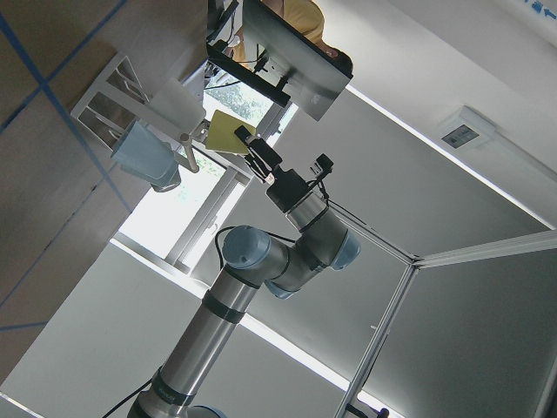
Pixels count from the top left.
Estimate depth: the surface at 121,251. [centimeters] ~236.3 cm
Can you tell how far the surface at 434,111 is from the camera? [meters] ~2.613 m
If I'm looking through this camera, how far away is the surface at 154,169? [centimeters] ~67.3 cm
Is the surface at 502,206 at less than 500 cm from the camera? Yes
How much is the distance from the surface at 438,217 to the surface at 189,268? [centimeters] ~175.2 cm
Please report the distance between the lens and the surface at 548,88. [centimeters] ~215.4 cm
